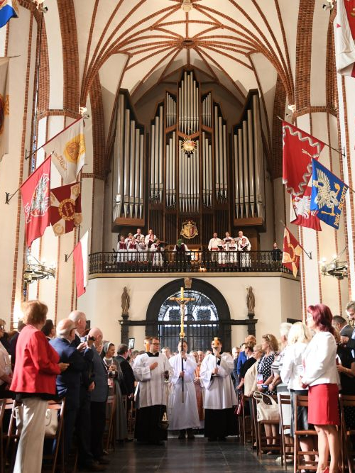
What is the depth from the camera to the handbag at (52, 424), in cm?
572.7
